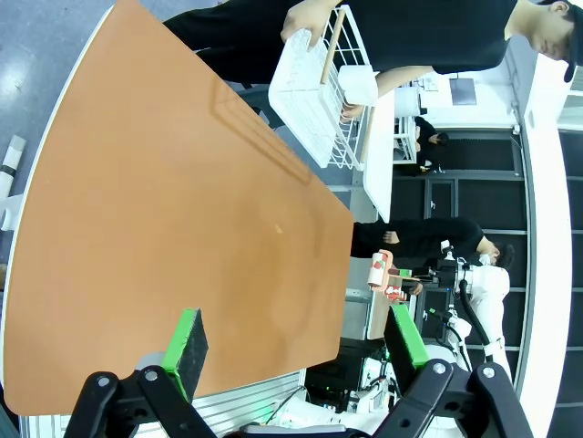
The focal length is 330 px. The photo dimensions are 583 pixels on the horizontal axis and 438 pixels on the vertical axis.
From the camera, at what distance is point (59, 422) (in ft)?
1.150

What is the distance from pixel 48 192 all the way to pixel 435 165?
14.102 ft

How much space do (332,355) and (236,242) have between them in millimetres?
775

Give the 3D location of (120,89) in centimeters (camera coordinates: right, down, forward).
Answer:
(-23.4, -18.3, 38.5)

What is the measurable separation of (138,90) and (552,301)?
13.289 feet

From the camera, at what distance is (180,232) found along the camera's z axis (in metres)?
0.511

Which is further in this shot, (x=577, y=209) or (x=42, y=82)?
(x=577, y=209)

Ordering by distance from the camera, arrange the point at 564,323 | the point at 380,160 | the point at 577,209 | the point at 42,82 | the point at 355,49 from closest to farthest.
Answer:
the point at 355,49 → the point at 42,82 → the point at 380,160 → the point at 564,323 → the point at 577,209

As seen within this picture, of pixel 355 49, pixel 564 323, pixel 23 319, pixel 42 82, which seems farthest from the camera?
pixel 564 323

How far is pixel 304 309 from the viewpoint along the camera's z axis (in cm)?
95.2

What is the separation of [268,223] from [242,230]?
100 mm

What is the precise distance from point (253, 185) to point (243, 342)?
0.338m

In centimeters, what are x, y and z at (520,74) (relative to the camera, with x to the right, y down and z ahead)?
(284.5, -185.2, 309.2)

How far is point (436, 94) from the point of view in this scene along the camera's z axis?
8.617 feet

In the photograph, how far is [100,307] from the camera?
375mm

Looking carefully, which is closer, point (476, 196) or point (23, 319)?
point (23, 319)

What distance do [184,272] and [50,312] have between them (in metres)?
0.240

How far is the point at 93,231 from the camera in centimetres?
36.6

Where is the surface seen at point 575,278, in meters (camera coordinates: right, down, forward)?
(3.332, 0.643, 2.800)

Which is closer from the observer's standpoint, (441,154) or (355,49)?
(355,49)

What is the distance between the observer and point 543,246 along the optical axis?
2.964 meters

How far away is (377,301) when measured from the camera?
6.439 ft

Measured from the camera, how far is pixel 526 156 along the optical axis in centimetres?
332.5
